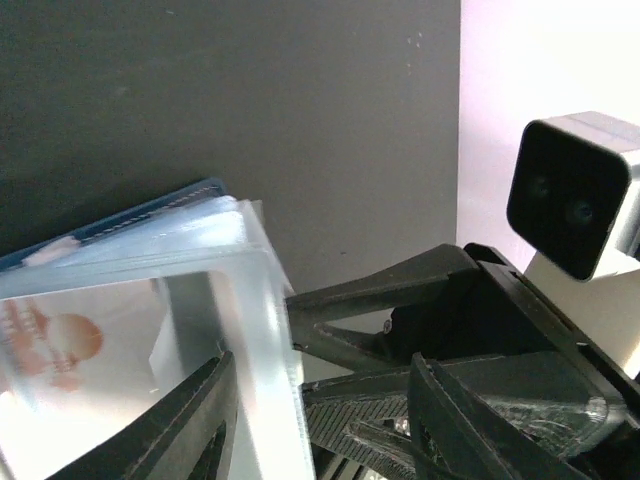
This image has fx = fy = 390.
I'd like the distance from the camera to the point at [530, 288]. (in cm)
15.0 centimeters.

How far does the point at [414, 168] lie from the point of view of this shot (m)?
0.388 meters.

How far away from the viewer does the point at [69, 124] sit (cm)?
10.2 centimeters.

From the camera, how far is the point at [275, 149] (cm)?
18.3 centimeters.

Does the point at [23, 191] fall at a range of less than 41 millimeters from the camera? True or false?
False.

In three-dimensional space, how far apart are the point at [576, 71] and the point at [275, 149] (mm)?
566 millimeters.

